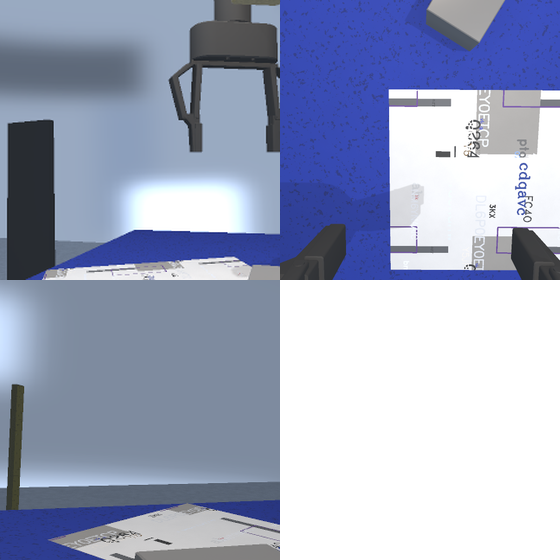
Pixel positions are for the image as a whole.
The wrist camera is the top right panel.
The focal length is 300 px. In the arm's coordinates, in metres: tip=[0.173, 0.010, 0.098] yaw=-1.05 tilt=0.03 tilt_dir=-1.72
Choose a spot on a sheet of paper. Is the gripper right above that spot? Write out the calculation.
Sheet of paper: at (500, 176)
Spot straight below the gripper: (425, 169)
Error right in the picture ≈ 0.084 m
Error up in the picture ≈ -0.008 m
Picture right, in the arm's axes = (cos(yaw), sin(yaw)) = (cos(-1.05), sin(-1.05)) = (0.498, -0.867)
Picture up, in the arm's axes = (-sin(yaw), cos(yaw)) = (0.867, 0.498)
Move = error right * picture right + error up * picture up = 0.084 * (0.498, -0.867) + (-0.008) * (0.867, 0.498) = (0.035, -0.077) m
Goal = tip + move = (0.173, 0.010) + (0.035, -0.077) = (0.208, -0.067) m
Length of the move = sqrt(0.035^2 + (-0.077)^2) = 0.085 m
Lined up (within 0.02 m)? 0.085 >= 0.02, so no
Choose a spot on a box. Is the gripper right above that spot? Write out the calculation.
Box: at (464, 15)
Spot straight below the gripper: (425, 169)
Error right in the picture ≈ 0.031 m
Error up in the picture ≈ 0.151 m
Picture right, in the arm's axes = (cos(yaw), sin(yaw)) = (cos(-1.05), sin(-1.05)) = (0.498, -0.867)
Picture up, in the arm's axes = (-sin(yaw), cos(yaw)) = (0.867, 0.498)
Move = error right * picture right + error up * picture up = 0.031 * (0.498, -0.867) + 0.151 * (0.867, 0.498) = (0.146, 0.048) m
Goal = tip + move = (0.173, 0.010) + (0.146, 0.048) = (0.319, 0.058) m
Length of the move = sqrt(0.146^2 + 0.048^2) = 0.154 m
Lined up (within 0.02 m)? 0.154 >= 0.02, so no
